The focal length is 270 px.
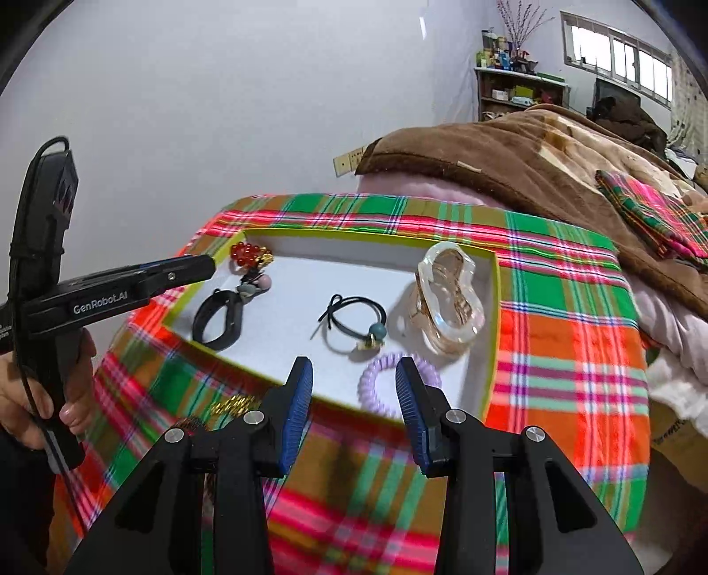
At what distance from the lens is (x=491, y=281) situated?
0.642 feet

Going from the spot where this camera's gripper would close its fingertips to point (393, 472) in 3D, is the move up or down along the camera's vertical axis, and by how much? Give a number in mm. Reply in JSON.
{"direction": "down", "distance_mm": 70}

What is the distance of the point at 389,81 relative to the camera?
40.05 inches

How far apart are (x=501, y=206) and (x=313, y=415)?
1.167 ft

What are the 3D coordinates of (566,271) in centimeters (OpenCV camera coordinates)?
(21.7, -2.6, 21.2)

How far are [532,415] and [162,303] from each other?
39.5 cm

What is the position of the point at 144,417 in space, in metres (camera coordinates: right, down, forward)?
(-0.199, 0.116, 0.184)

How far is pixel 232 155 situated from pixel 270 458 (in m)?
0.961

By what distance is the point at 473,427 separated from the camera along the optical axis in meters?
0.070

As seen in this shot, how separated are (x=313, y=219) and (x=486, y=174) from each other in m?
0.266

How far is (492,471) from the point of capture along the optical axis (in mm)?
53

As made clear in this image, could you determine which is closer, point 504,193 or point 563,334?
point 563,334

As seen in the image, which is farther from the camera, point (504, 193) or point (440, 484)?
point (504, 193)

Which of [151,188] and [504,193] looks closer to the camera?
[504,193]

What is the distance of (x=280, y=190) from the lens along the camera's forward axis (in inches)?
38.50

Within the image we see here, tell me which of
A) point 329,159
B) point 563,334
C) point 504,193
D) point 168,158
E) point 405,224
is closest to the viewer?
point 563,334

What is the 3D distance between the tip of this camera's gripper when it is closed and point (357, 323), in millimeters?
90

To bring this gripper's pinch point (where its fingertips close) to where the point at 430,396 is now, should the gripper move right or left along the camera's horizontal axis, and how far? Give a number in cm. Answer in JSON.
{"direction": "right", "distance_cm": 2.7}

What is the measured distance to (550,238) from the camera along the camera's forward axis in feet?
0.801

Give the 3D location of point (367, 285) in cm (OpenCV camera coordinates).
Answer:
(1.4, -1.1, 24.5)

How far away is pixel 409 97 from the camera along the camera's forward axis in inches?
45.13

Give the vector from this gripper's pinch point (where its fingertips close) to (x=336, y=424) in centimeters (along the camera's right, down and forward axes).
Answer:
(-1.1, 4.8, 3.7)

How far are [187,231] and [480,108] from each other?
2182mm

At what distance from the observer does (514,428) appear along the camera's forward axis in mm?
138

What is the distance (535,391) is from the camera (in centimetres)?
15.1

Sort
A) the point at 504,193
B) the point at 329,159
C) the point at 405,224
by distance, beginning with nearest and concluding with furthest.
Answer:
the point at 405,224, the point at 504,193, the point at 329,159

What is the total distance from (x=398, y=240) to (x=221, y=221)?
307mm
